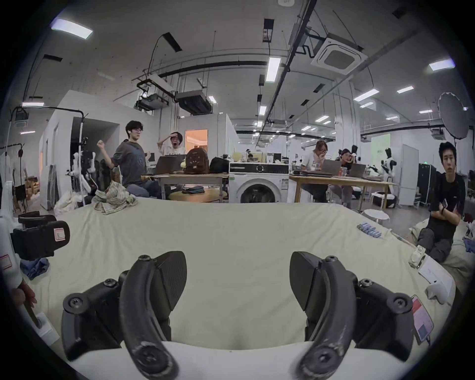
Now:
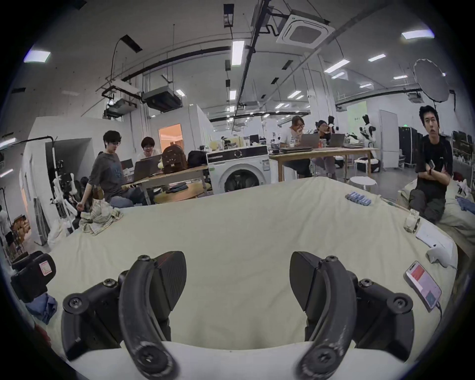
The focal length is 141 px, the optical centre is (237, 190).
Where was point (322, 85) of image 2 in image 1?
[350, 113]
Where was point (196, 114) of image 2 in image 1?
[224, 123]
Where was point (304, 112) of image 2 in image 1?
[329, 138]
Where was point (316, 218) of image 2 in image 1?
[325, 241]
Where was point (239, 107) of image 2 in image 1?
[267, 124]
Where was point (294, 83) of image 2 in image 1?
[323, 107]
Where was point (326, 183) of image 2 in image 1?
[341, 211]
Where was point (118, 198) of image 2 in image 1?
[136, 187]
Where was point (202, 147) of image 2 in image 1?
[225, 156]
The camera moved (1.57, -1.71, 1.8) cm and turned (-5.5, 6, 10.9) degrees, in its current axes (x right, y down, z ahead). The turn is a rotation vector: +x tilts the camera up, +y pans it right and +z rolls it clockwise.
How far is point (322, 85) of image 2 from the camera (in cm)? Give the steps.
Match in image 1: (350, 113)
Lens distortion: too large to triangulate
Estimated depth ≈ 437.7 cm
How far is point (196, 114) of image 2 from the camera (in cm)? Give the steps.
Match in image 1: (224, 123)
Lens distortion: too large to triangulate
Estimated depth ≈ 543.6 cm
